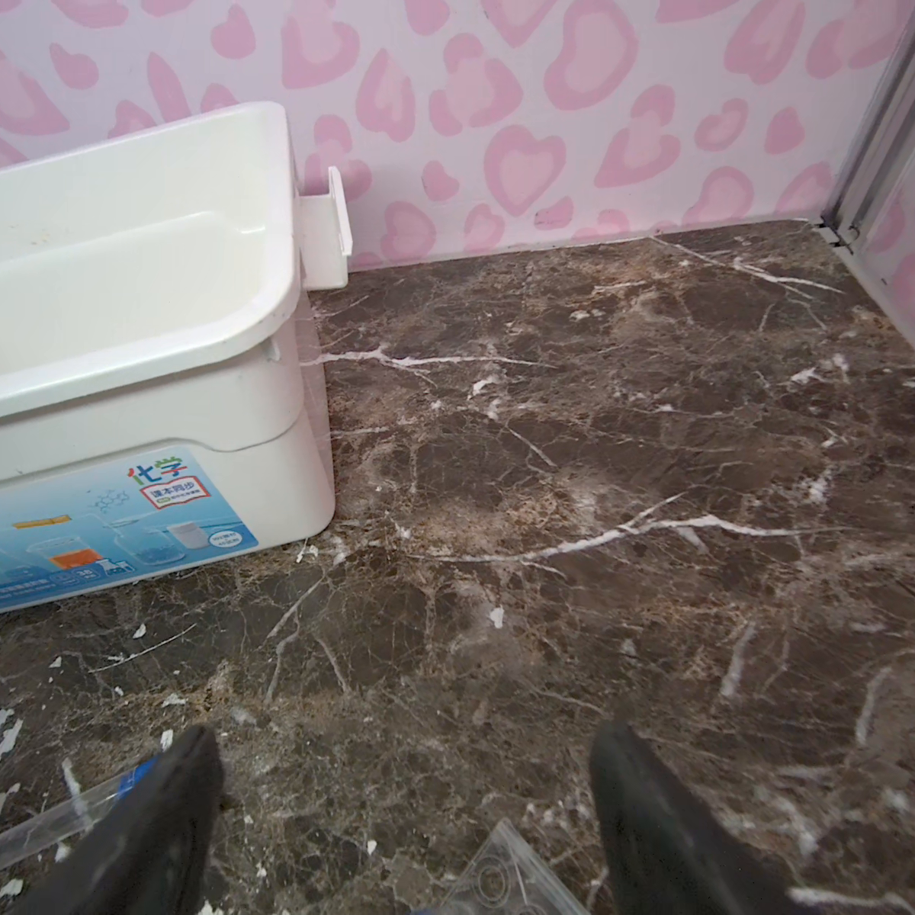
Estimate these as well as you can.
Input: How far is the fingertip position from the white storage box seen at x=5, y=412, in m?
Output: 0.185
